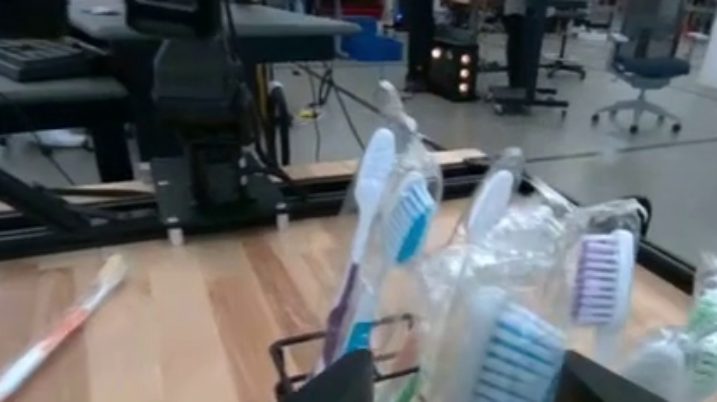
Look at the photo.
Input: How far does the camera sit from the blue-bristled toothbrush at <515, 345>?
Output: Approximately 101 millimeters
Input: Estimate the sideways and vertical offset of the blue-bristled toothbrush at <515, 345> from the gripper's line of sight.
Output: Right 9 millimeters, up 8 millimeters
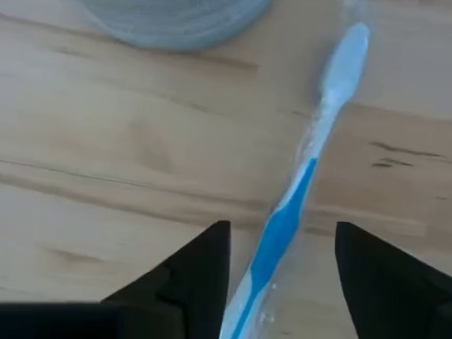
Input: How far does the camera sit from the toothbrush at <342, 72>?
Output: Approximately 137 millimeters
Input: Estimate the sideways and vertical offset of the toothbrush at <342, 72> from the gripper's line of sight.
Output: Right 27 millimeters, up 47 millimeters
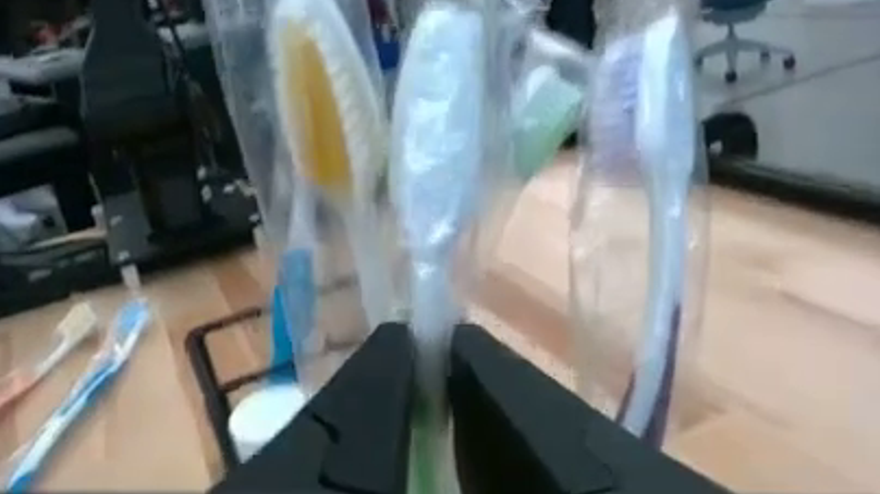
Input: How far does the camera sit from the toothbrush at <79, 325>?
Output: Approximately 473 millimeters
